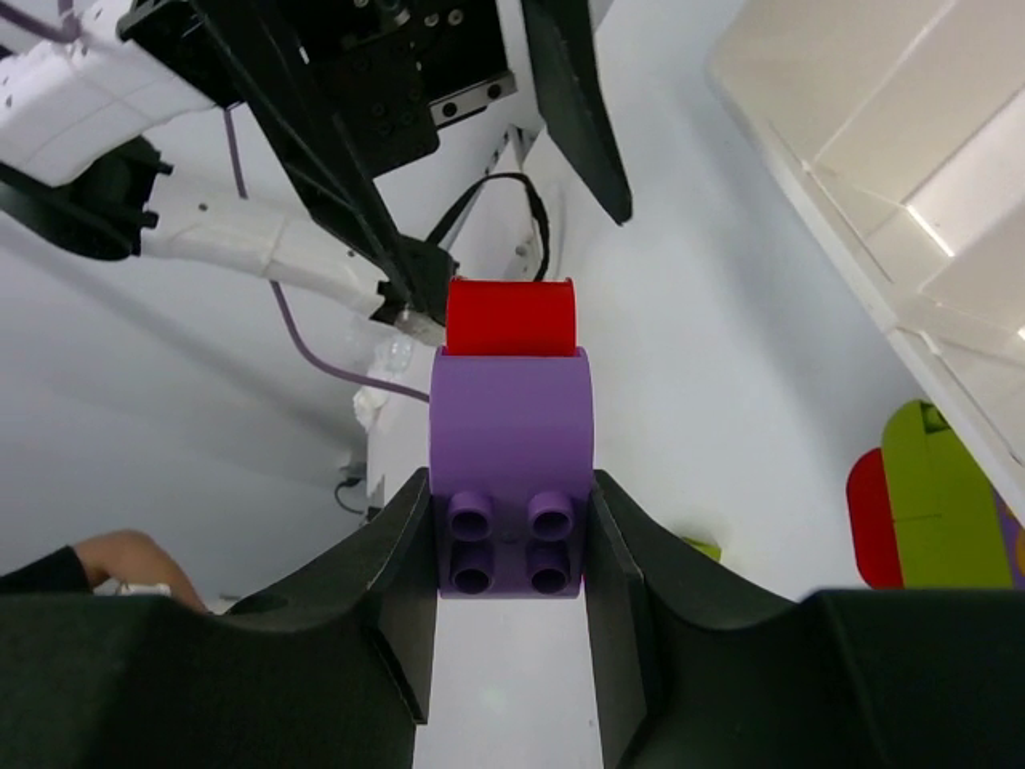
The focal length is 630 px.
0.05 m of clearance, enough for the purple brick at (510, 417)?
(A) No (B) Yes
B
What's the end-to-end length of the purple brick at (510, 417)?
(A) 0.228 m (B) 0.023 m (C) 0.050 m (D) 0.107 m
C
